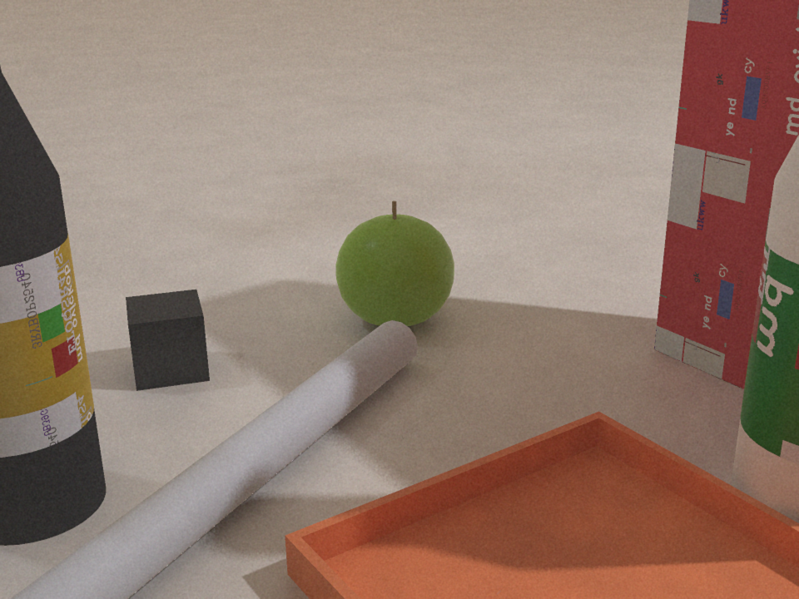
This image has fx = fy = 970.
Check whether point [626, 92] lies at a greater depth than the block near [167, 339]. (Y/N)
Y
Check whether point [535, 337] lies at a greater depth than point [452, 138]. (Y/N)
N
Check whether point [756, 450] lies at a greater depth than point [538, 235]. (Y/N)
N
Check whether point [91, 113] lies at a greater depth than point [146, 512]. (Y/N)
Y
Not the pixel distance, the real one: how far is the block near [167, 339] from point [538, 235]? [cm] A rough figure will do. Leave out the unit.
32
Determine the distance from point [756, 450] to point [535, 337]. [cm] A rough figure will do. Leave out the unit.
20
